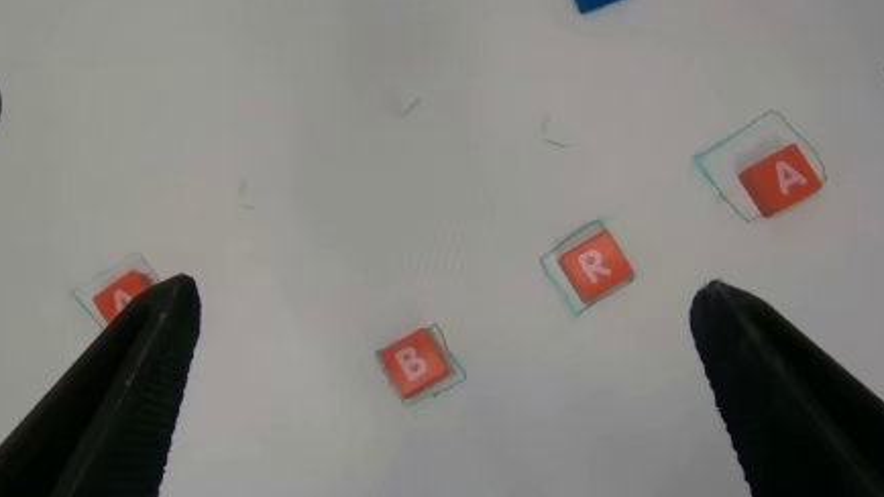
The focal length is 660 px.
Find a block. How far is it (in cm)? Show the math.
Location: (779, 182)
Opposite edges: (751, 197), (810, 164)
Span in pixels = √((810 - 751)² + (197 - 164)²) = 68 px
True span ≈ 3.5 cm
Distance = focal length · true span / span in pixels = 660 · 3.5 / 68 = 34.0 cm
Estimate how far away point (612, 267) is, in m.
0.368
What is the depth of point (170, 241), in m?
0.399
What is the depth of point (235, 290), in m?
0.393
